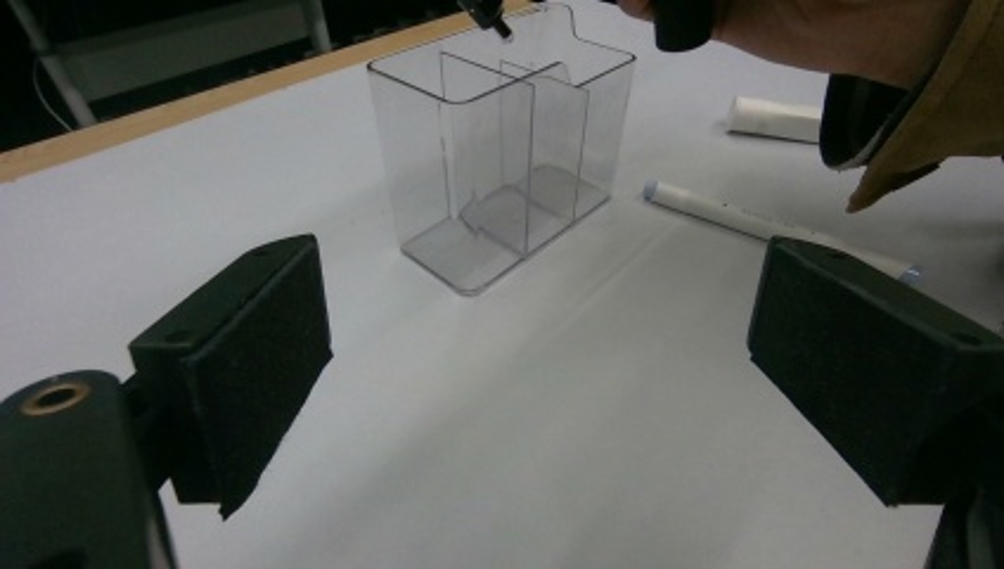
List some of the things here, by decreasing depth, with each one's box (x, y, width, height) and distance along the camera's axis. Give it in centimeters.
- white marker pen: [644, 180, 277, 104], 29.1 cm
- clear plastic organizer: [367, 2, 268, 292], 21.6 cm

